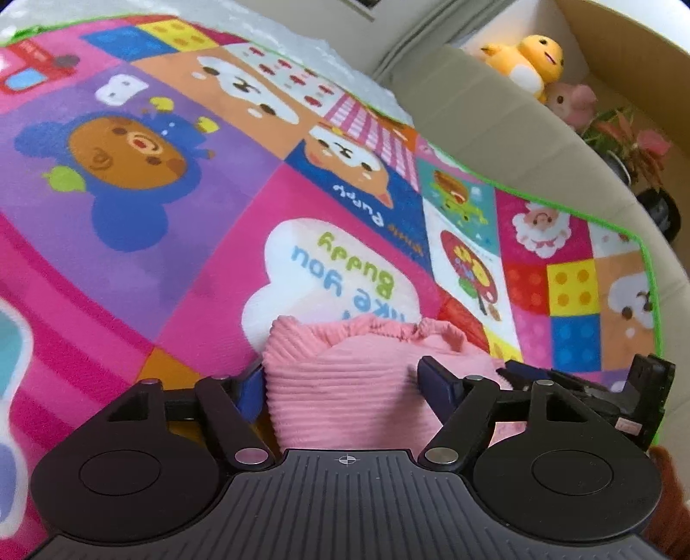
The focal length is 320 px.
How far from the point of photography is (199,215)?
16.4 centimetres

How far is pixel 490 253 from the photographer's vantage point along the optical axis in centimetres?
52.4

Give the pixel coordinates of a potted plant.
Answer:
(634, 146)

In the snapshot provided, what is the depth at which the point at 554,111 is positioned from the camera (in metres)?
0.940

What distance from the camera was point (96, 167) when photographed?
12.7cm

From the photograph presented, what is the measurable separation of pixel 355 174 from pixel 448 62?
877mm

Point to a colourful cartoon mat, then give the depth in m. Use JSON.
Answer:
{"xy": [172, 215], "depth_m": 0.149}

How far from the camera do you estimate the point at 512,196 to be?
1.939ft

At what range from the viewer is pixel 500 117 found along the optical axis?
66.8 cm

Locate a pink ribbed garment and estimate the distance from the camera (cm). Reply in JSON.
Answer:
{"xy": [345, 379], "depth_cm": 13.7}

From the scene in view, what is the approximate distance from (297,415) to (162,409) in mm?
61

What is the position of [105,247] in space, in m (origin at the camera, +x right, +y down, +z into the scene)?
(-0.110, -0.017, 0.113)

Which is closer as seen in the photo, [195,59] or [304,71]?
[195,59]

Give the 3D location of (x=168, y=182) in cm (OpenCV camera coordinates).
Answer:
(-10.7, -6.1, 16.0)

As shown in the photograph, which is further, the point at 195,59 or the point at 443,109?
the point at 443,109

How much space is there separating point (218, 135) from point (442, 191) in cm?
44.5

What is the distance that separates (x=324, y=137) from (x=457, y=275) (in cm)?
23.9

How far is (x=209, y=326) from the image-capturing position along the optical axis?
0.424 feet

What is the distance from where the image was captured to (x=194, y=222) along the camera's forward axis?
0.519 ft

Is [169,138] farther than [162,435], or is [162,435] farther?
[169,138]
